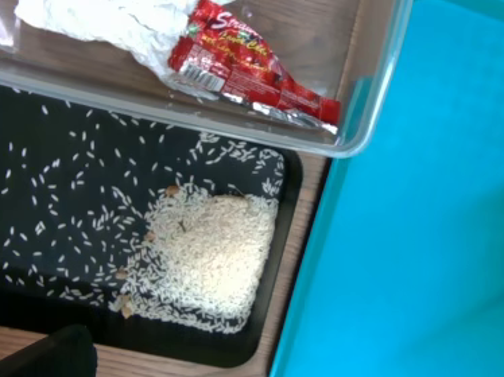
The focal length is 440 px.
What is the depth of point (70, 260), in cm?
35.7
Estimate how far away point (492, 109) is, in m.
0.376
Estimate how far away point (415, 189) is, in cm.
38.0
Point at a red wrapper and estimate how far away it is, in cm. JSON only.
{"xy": [225, 61], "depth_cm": 32.5}
